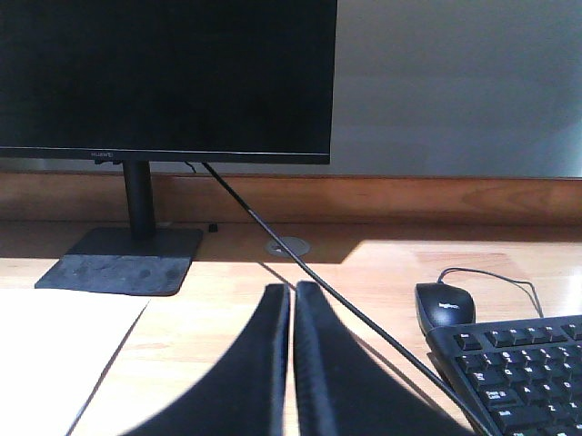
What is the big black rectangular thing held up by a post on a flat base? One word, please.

Monitor

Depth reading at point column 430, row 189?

74.5 centimeters.

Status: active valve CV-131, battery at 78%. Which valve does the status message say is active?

CV-131

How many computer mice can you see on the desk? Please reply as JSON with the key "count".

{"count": 1}

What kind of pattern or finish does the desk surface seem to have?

Light wood grain

